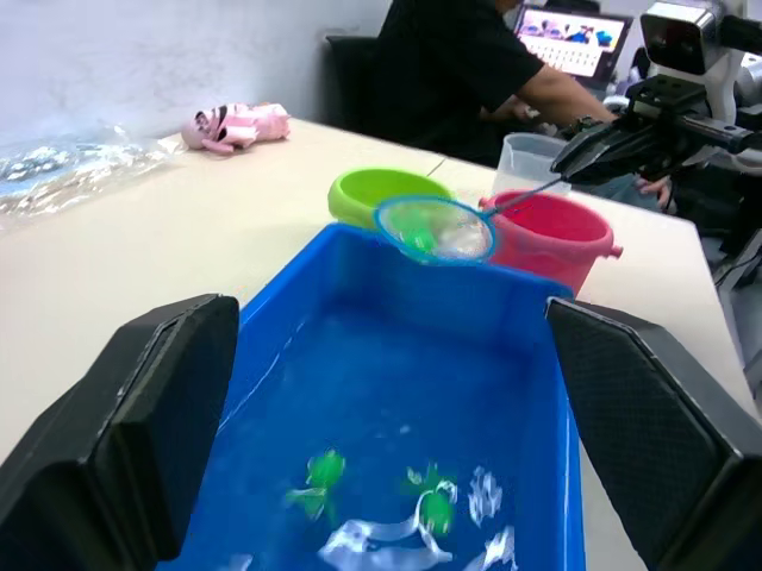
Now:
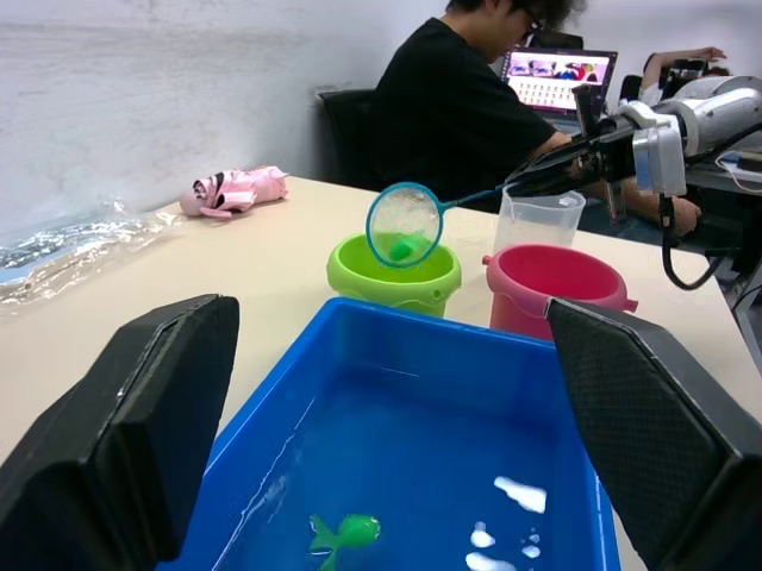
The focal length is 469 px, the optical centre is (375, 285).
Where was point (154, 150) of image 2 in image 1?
[157, 77]
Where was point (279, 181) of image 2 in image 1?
[282, 120]
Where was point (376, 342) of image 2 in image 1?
[372, 269]
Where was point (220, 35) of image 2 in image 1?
out of view
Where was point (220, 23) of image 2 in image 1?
out of view
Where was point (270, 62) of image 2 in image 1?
out of view
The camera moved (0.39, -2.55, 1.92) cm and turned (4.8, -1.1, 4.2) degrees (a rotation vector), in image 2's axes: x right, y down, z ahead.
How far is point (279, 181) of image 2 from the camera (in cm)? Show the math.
In image 1: (282, 120)
Lens distortion: small
With the camera's turn undone = (282, 120) rotated by (-4.8, 1.1, -4.2) degrees = (283, 170)
Shift in y = 170 − 181 = -11 px
Pixels from centre = 170 − 285 = -115 px
Depth = (focal length × move down − pixels from centre × move ahead) / shift = (469 × (-2.55) − (-115) × 1.92) / (-11) = (-1195.95 − (-220.8)) / (-11) = -975.15 / (-11) = 88.6 cm
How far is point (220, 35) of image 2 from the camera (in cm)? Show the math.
In image 1: out of view, so can't triangulate
Depth ≈ 88.9 cm
